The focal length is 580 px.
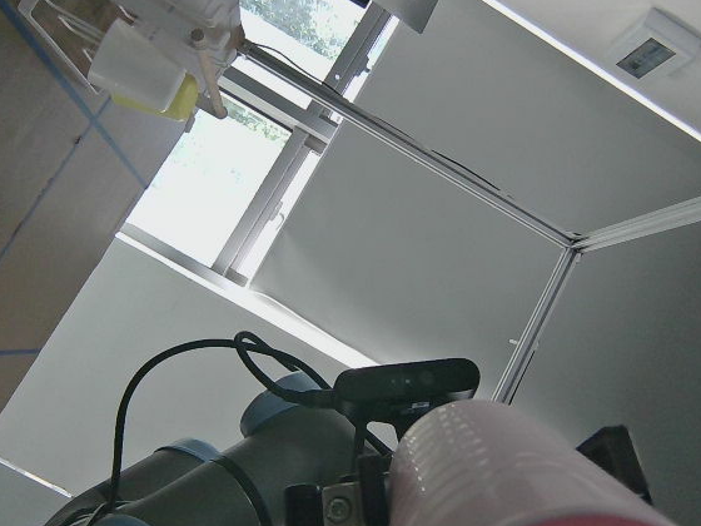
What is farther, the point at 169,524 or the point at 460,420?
the point at 169,524

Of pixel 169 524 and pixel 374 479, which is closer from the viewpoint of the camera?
pixel 374 479

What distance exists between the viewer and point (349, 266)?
8.338ft

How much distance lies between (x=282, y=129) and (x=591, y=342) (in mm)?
1741

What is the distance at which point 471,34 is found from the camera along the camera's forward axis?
2776 millimetres

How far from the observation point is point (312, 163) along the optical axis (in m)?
2.769

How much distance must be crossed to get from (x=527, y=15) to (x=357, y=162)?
107.1 cm

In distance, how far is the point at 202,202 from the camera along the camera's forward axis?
269.5 cm

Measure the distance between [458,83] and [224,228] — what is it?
1289mm

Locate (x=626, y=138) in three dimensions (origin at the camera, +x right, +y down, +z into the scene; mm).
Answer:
(1324, -598, 2786)

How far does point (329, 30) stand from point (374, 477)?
2963 mm

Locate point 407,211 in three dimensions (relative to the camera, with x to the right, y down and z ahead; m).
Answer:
(0.254, -0.232, 2.596)

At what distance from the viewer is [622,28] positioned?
2.470 meters

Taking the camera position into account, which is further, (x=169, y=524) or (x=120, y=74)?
(x=120, y=74)

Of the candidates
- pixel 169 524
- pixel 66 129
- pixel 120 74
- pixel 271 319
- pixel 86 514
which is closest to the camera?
pixel 169 524

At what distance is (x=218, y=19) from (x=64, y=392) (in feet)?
5.697

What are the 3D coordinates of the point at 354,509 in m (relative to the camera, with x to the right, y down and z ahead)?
(0.002, 0.091, 0.215)

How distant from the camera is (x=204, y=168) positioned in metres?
2.715

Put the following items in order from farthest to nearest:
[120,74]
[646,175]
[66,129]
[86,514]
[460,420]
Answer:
[646,175] → [66,129] → [120,74] → [86,514] → [460,420]

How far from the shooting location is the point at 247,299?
2450mm

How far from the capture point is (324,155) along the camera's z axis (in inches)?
102.05

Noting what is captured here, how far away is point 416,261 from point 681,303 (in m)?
1.281

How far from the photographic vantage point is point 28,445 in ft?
7.334
